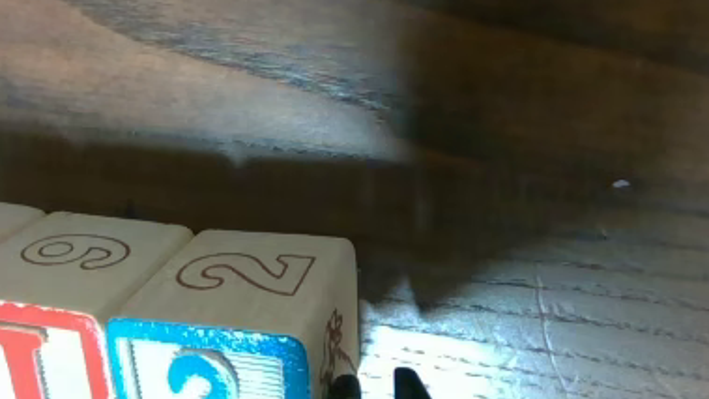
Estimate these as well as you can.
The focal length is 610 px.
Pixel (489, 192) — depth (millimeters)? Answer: Estimated at 94 millimeters.
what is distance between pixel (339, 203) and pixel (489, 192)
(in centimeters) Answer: Close to 2.4 centimeters.
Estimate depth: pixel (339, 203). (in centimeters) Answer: I'd estimate 10.0 centimeters.
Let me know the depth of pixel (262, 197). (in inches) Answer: 4.0 inches from the camera.
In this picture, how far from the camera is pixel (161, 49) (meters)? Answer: Pixel (161, 49) sits about 0.096 meters away.
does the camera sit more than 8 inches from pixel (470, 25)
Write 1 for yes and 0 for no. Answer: 0
